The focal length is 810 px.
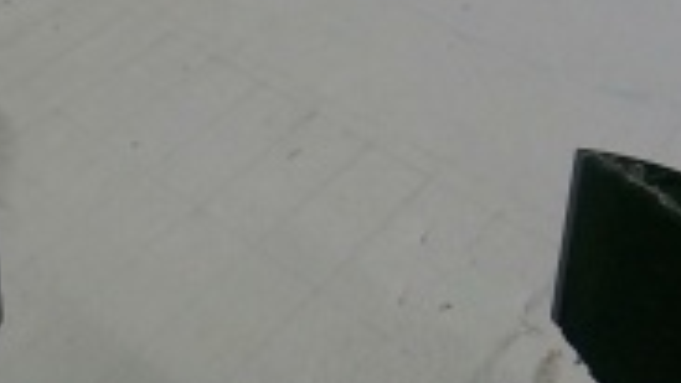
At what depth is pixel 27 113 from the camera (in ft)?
0.742

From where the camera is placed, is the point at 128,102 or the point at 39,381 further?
the point at 128,102

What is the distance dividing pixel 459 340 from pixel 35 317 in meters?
0.096

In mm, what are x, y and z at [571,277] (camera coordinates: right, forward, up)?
(29, 114, -11)

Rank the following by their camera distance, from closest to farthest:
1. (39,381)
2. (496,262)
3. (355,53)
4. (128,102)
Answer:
(39,381) < (496,262) < (128,102) < (355,53)

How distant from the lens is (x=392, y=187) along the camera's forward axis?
216 mm

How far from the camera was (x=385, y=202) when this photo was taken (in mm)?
213

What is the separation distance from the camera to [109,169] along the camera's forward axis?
21.4 centimetres

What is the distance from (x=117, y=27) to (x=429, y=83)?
101mm

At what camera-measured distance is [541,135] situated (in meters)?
0.233

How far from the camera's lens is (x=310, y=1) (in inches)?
10.68

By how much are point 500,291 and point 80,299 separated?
9.8cm

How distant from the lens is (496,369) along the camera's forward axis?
0.183m

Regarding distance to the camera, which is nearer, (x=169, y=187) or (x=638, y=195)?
(x=638, y=195)

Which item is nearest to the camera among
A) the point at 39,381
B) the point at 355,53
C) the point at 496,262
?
the point at 39,381

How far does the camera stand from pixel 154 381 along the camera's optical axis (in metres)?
0.173

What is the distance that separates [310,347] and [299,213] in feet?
0.128

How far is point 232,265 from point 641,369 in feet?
0.377

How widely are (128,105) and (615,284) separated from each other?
16.5 centimetres

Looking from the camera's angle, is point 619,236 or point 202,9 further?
point 202,9

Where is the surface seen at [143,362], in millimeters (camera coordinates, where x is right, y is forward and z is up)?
(-44, 175, -38)

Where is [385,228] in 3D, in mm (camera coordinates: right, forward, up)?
(10, 207, -9)

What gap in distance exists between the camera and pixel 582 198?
0.108 meters
